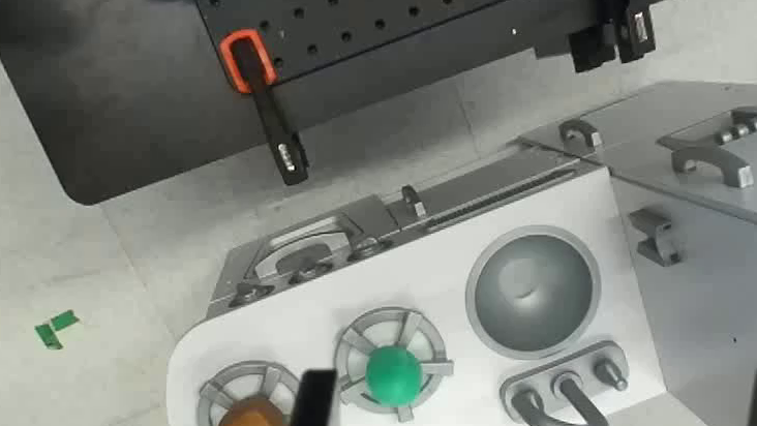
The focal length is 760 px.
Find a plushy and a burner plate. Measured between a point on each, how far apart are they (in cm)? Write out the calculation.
Plushy: pixel (395, 375), depth ≈ 85.7 cm
Burner plate: pixel (436, 367), depth ≈ 89.5 cm
Difference across the image ≈ 4.8 cm
Depth difference = 89.5 - 85.7 = 3.8 cm
Total distance = sqrt(difference across the image^2 + depth difference^2) = sqrt(4.8^2 + 3.8^2) = 6.1 cm
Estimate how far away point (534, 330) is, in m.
0.917
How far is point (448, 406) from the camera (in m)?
0.928
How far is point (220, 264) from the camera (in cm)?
127.4
